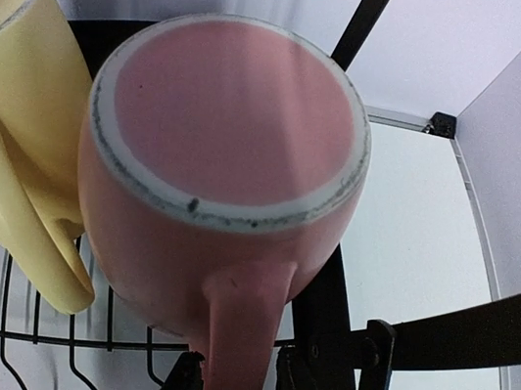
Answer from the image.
**Question:** Under 200mm from my fingertips to the yellow mug @ (x=2, y=107)? Reply YES or NO.
**Answer:** YES

